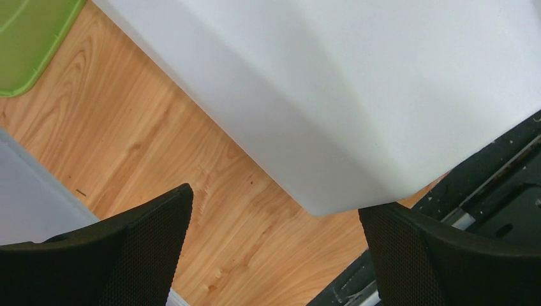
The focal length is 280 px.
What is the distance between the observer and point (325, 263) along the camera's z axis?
28.1 cm

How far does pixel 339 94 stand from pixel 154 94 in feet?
0.820

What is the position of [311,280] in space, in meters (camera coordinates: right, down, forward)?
(0.038, 0.130, 0.288)

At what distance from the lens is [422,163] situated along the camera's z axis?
104mm

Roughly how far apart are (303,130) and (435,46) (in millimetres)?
56

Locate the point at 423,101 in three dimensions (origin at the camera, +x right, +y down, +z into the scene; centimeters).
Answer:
(5.4, -2.0, 9.9)

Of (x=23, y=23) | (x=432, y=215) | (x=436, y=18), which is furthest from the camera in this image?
(x=23, y=23)

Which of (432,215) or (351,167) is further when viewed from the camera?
(432,215)

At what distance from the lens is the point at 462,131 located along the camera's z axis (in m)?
0.099

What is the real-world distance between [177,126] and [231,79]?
197mm

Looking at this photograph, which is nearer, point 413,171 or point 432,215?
point 413,171

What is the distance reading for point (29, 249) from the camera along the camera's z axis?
0.179ft

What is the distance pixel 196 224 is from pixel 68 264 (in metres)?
0.256

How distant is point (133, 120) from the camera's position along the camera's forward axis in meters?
0.307

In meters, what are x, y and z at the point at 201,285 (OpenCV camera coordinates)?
(-0.087, 0.153, 0.321)

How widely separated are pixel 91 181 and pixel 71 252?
32.4 centimetres

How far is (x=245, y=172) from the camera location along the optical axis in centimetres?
28.5

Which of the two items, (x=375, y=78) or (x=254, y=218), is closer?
(x=375, y=78)

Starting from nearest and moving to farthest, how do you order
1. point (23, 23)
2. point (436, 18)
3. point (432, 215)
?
point (436, 18) → point (432, 215) → point (23, 23)

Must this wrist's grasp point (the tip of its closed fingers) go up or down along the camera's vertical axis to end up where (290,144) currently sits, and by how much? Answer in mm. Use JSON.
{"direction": "up", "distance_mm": 24}

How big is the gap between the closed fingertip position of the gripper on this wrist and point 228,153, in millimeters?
147

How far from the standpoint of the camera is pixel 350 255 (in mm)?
274

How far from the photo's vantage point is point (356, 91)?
10.2 centimetres

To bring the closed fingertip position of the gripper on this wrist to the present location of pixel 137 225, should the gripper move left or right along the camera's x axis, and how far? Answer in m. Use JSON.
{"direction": "left", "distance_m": 0.046}

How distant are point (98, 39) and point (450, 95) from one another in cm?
34.5

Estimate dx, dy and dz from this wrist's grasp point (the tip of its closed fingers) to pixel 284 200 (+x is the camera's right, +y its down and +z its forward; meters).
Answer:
(0.010, 0.027, 0.131)

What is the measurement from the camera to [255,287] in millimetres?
305
